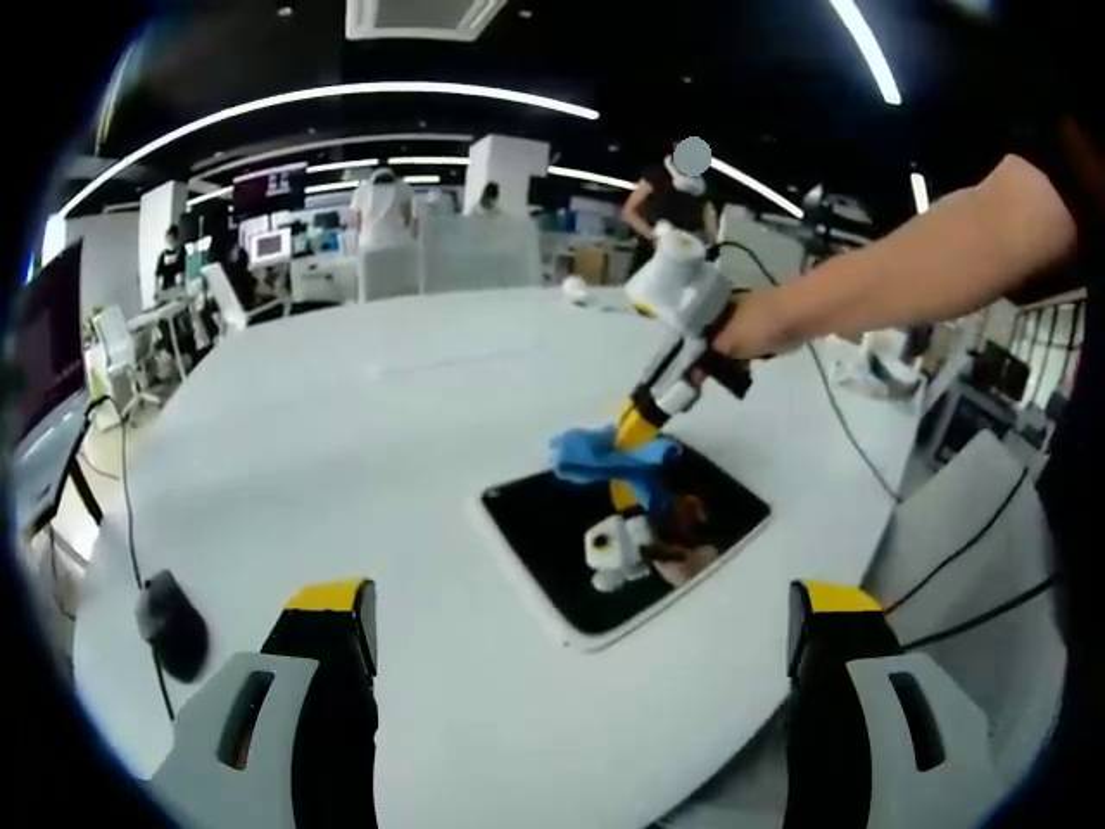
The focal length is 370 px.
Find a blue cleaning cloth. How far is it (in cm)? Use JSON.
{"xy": [584, 456], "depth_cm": 33.7}
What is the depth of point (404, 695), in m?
0.15
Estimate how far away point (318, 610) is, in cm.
7.4
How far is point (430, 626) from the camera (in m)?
0.19
